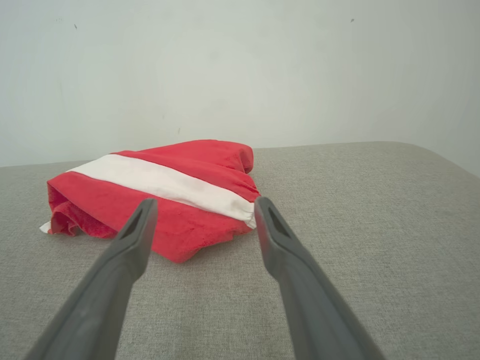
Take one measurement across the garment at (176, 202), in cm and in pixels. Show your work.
Real span ~ 20.6 cm
Edge pixels: (50, 221), (258, 191)
Span in the image = sqrt((258 - 50)**2 + (221 - 191)**2) = 210 px
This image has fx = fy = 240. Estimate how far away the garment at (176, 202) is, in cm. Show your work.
Distance from the camera = focal length * real span / span in the image = 240 * 20.6 / 210 = 23.5 cm
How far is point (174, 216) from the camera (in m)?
0.21
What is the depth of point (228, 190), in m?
0.22
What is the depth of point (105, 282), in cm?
7.1
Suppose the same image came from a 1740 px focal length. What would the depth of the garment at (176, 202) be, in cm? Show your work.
Distance from the camera = focal length * real span / span in the image = 1740 * 20.6 / 210 = 170.7 cm
